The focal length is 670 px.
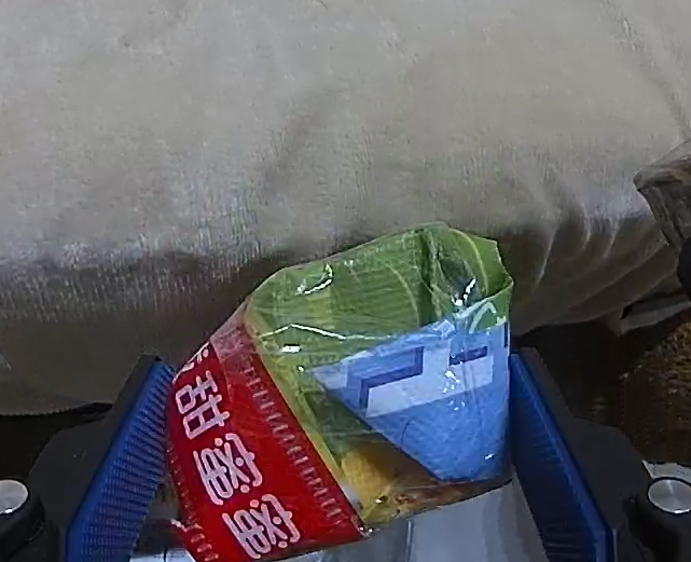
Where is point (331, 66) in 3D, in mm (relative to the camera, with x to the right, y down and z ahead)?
(-5, -73, 221)

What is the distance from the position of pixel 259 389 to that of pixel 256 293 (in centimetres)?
1.7

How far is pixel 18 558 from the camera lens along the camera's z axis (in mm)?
71

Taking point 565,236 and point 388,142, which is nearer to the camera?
point 388,142

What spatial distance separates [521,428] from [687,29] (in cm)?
29.7

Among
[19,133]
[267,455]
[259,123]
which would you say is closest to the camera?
[267,455]

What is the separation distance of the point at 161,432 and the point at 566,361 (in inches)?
21.33

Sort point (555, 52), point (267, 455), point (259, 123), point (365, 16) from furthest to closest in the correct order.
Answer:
point (555, 52) → point (365, 16) → point (259, 123) → point (267, 455)

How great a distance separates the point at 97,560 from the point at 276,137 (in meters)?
0.153

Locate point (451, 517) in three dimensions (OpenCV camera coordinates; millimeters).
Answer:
(108, 247, 657)

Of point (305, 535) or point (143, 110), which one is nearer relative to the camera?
point (305, 535)

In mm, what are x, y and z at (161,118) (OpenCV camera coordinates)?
(-57, -49, 195)

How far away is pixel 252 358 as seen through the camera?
10.6cm

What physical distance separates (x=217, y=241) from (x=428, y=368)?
0.365 ft

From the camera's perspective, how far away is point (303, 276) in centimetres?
11.4

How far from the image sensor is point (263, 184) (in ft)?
0.669

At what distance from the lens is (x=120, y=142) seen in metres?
0.188

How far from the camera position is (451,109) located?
23.1cm

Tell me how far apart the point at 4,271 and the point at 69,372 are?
2.82 inches

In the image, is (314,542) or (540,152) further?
(540,152)

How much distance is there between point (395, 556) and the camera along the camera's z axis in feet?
1.577

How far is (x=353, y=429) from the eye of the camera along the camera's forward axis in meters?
0.104

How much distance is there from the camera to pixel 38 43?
18.7 centimetres
